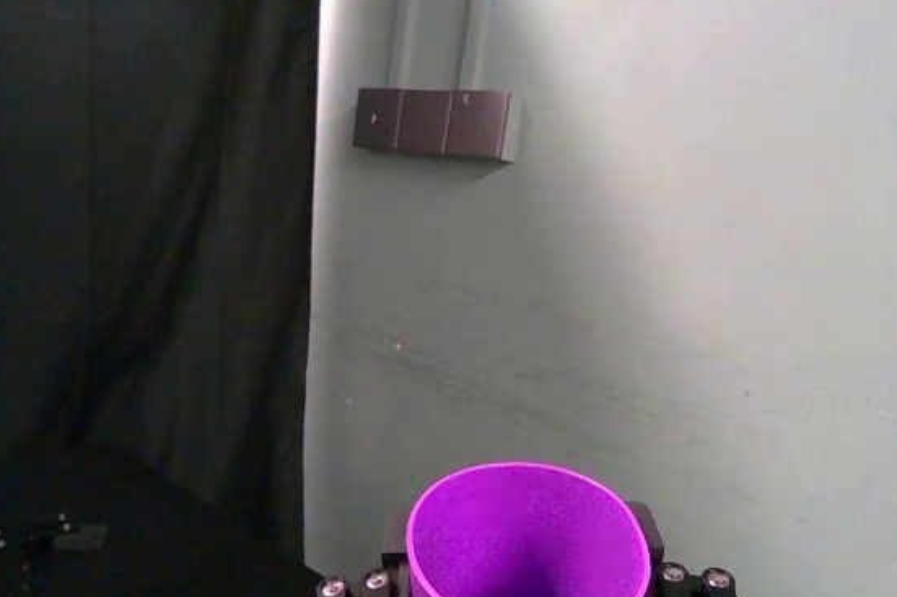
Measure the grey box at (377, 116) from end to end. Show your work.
Physical span ≈ 8.8 cm
Edges: (373, 148), (381, 88)
Span in the image = √((381 - 373)² + (148 - 88)²) = 61 px
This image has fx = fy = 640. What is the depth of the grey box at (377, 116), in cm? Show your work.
Depth = focal length × physical span / span in the image = 640 × 8.8 / 61 = 92.3 cm
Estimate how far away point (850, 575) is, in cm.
66.6
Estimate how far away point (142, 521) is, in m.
0.720
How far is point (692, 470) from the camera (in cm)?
74.6
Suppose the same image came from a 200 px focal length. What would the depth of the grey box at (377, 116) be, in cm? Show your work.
Depth = focal length × physical span / span in the image = 200 × 8.8 / 61 = 28.9 cm
